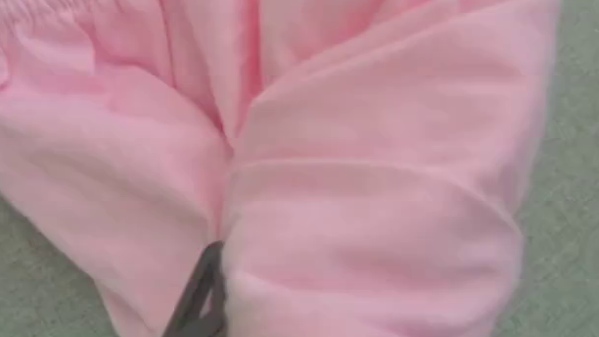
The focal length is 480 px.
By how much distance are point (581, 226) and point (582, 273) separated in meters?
0.018

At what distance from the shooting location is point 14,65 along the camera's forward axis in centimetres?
12.4

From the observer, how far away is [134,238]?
4.64 inches

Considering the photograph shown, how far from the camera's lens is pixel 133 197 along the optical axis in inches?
4.63

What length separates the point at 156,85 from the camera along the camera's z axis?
0.433ft

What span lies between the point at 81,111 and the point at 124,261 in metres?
0.041

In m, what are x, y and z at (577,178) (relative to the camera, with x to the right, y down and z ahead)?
(0.099, 0.004, 0.186)

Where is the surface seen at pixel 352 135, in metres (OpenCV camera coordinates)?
(0.010, -0.006, 0.093)

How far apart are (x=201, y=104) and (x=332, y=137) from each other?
0.050m

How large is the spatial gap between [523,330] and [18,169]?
153mm

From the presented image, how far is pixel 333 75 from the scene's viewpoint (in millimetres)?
98

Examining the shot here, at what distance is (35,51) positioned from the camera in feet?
0.405

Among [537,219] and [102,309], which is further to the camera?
[537,219]

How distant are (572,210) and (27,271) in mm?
179

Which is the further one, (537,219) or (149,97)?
(537,219)

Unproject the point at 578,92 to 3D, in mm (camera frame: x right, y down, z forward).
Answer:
(111, -30, 212)

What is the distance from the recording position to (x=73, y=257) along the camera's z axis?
11.9 centimetres

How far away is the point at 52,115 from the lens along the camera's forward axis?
0.387 ft

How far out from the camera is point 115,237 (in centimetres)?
11.9

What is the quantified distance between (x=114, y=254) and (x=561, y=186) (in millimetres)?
155
